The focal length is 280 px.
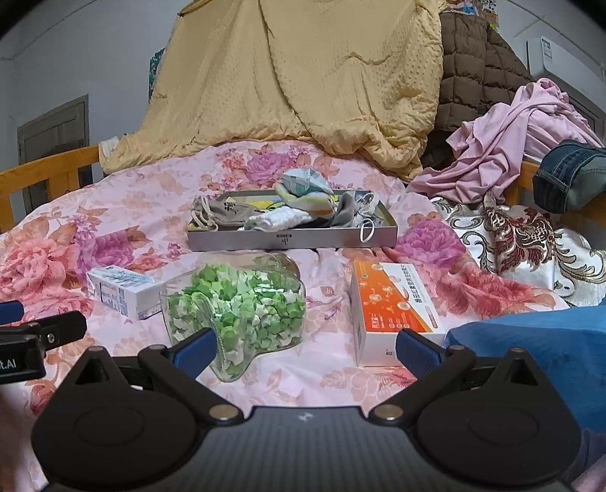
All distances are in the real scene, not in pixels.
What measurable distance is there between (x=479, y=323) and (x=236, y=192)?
23.30 inches

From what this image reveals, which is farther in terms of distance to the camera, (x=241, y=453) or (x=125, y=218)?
(x=125, y=218)

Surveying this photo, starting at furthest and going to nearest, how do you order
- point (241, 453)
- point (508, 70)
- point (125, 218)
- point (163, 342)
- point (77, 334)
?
point (508, 70)
point (125, 218)
point (163, 342)
point (77, 334)
point (241, 453)

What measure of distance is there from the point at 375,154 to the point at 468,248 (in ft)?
1.402

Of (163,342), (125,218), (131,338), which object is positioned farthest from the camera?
(125,218)

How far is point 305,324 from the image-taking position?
0.292 meters

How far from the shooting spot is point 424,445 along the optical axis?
0.043m

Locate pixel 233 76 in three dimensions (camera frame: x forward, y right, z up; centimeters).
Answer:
(82.4, -26.4, 67.2)

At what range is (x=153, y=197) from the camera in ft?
1.766

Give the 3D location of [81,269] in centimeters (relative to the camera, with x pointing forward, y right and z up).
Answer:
(30.0, -31.6, -0.9)

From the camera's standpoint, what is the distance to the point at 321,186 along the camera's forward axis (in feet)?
1.455

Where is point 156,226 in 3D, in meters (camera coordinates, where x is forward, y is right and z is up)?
(0.455, -0.272, 0.066)

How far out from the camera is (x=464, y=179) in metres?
0.529

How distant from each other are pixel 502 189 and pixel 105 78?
1.851 meters

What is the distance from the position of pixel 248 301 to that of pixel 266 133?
679 millimetres

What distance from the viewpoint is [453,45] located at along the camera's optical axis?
1.880 feet

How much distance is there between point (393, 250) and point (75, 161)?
2.709 feet

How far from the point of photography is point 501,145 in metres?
0.451

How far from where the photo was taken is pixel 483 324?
0.177m

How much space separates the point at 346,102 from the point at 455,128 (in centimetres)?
39.5

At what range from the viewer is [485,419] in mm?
45

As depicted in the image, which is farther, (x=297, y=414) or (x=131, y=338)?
(x=131, y=338)

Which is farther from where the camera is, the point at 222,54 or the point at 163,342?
the point at 222,54
